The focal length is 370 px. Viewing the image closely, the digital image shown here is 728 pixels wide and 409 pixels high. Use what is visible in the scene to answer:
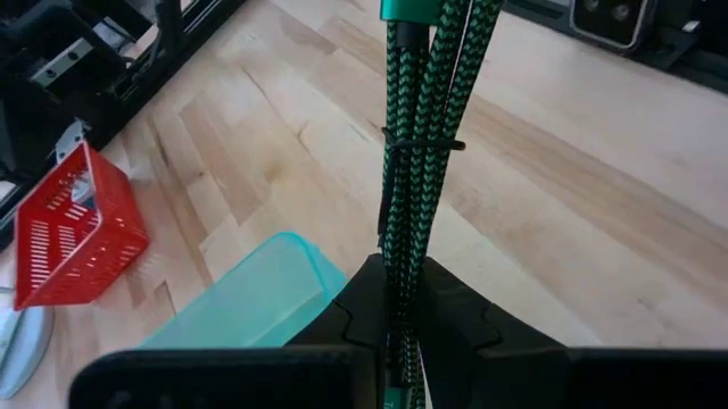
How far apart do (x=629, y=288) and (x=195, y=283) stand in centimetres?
30.9

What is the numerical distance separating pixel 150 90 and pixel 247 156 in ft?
0.797

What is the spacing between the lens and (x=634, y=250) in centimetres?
18.5

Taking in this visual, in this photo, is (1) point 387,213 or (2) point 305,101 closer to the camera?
(1) point 387,213

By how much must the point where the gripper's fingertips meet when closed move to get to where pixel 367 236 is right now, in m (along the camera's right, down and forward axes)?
(-0.010, 0.001, 0.148)

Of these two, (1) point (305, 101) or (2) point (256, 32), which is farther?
(2) point (256, 32)

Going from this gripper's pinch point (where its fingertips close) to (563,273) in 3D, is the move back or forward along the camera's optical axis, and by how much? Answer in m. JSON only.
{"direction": "forward", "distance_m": 0.085}

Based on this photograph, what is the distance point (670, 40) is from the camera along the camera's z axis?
20.6 centimetres

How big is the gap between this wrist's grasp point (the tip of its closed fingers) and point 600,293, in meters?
0.132

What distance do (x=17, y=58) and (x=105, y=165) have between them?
0.159 metres

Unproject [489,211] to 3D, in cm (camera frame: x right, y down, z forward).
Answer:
(7.5, 0.2, 22.6)

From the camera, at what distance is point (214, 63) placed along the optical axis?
1.485 ft

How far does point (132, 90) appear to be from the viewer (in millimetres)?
479

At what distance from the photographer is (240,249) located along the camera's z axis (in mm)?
306

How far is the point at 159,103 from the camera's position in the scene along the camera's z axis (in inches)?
18.61

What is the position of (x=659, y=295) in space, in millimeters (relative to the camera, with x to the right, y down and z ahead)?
(139, 42, 173)

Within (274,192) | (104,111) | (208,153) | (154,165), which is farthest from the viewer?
(104,111)

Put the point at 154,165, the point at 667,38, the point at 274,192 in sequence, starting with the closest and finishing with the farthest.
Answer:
the point at 667,38
the point at 274,192
the point at 154,165

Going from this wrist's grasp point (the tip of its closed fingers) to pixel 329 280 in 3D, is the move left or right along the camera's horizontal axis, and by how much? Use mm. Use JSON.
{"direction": "left", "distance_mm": 36}

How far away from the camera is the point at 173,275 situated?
33.0 centimetres

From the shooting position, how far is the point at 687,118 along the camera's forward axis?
0.198m

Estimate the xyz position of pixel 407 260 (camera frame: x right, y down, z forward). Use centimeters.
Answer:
(1.0, 1.4, 9.5)

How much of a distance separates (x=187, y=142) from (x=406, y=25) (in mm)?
390

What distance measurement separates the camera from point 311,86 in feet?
1.152

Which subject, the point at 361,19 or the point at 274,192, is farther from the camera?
the point at 361,19

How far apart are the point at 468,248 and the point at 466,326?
0.164 metres

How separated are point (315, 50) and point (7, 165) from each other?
26.1 centimetres
